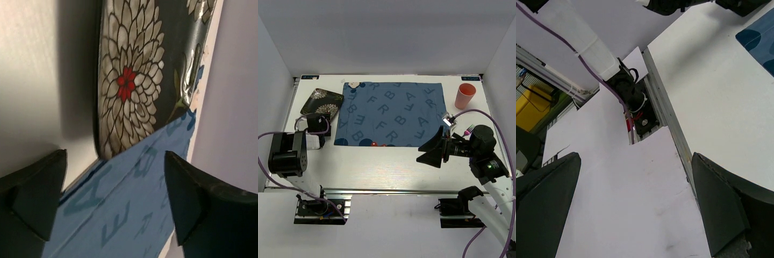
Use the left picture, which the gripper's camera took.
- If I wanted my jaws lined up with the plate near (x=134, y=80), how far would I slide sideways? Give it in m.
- Right 0.015 meters.
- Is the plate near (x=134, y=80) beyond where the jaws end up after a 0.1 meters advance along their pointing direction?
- No.
